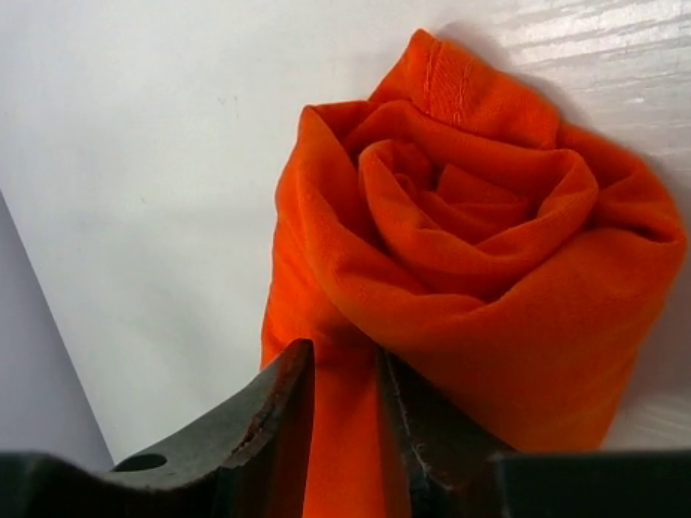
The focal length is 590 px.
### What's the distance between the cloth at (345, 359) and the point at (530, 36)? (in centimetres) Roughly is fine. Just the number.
9

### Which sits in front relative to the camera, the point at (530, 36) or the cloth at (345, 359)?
point at (530, 36)

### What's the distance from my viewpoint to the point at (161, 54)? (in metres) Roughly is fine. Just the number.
0.25

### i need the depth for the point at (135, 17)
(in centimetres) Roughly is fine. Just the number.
25

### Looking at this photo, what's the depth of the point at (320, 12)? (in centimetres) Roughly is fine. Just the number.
17

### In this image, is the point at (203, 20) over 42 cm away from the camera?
no

